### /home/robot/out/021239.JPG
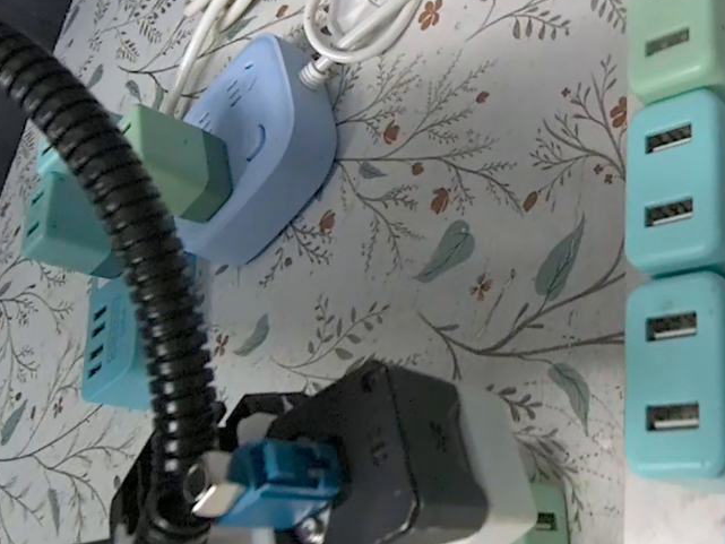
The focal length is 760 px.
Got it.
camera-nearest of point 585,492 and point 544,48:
point 585,492
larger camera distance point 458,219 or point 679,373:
point 458,219
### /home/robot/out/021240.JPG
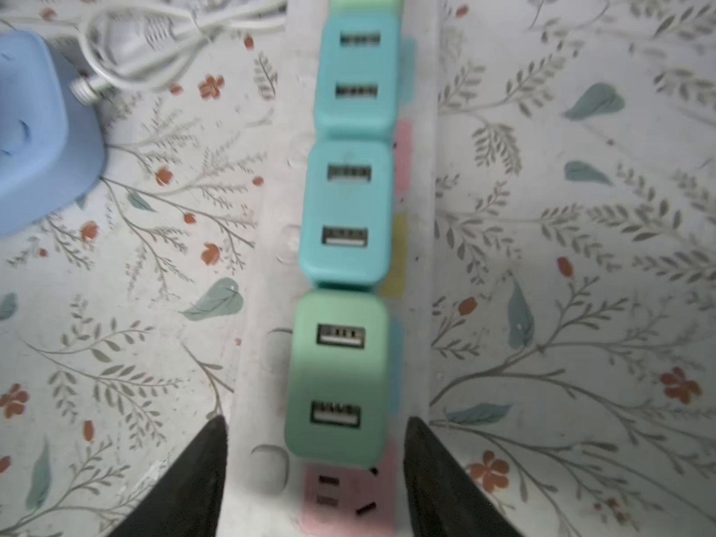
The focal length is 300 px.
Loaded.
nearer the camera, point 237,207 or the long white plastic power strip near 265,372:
the long white plastic power strip near 265,372
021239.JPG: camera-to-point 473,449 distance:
17 centimeters
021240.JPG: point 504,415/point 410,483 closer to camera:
point 410,483
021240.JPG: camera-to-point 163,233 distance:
16 centimeters
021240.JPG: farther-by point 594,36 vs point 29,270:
3 centimeters
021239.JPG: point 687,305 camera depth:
15 centimeters
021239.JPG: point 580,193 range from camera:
28 centimeters
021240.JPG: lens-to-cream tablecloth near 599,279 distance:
16 centimeters
